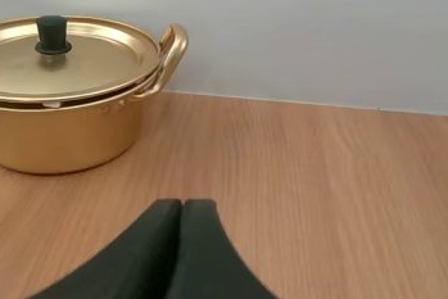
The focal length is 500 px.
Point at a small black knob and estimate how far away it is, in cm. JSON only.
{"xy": [54, 42], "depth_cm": 38.9}
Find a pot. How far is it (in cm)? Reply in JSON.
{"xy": [54, 89], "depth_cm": 34.6}
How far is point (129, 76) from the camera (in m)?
0.372
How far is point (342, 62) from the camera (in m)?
0.488
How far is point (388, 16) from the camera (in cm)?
46.3
